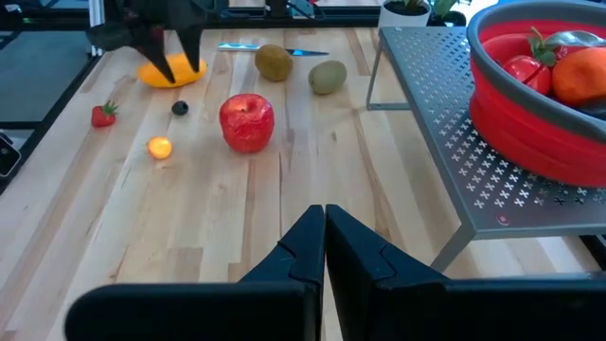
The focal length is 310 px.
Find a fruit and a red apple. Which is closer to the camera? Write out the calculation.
Fruit: pixel (272, 57), depth ~ 53.7 cm
Red apple: pixel (247, 110), depth ~ 40.8 cm
Depths: 40.8 < 53.7
Closer: red apple
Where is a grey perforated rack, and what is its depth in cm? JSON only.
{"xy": [512, 205], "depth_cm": 23.1}
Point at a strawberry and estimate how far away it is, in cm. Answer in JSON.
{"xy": [104, 113], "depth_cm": 47.8}
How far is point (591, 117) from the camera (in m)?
0.172
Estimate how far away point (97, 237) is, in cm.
35.7
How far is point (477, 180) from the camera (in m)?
0.247
